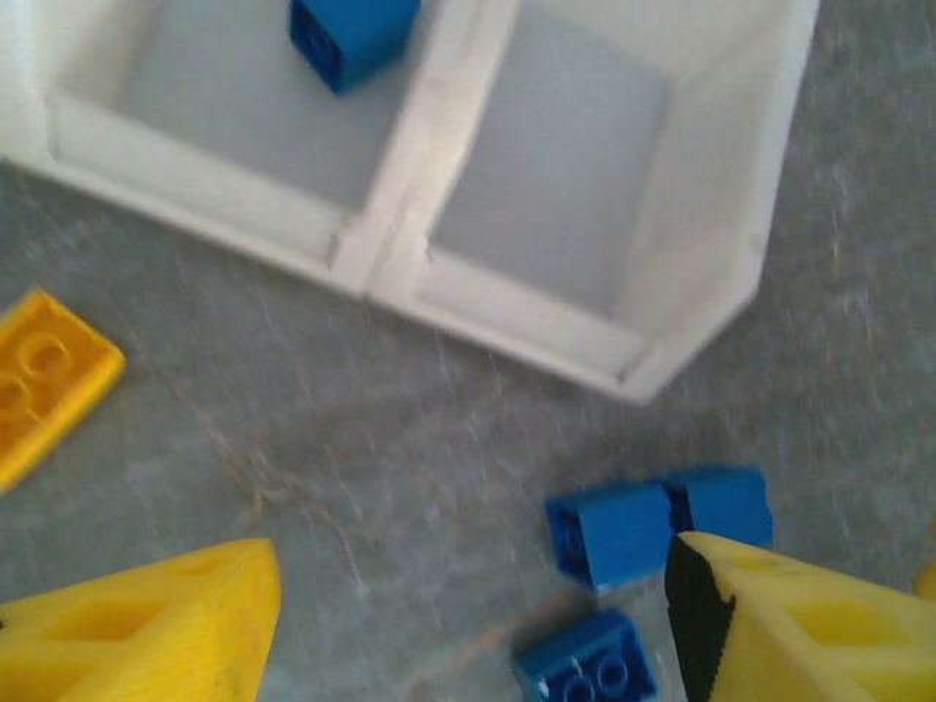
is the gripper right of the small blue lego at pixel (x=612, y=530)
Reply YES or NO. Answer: NO
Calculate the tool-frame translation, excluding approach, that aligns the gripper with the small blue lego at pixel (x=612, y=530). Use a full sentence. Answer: The alignment correction needed for the small blue lego at pixel (x=612, y=530) in gripper coordinates is 0.056 m to the right and 0.086 m down.
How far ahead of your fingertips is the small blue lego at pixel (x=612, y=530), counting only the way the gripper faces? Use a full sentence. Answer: The approach-axis offset between the TCP and the small blue lego at pixel (x=612, y=530) is 0.101 m.
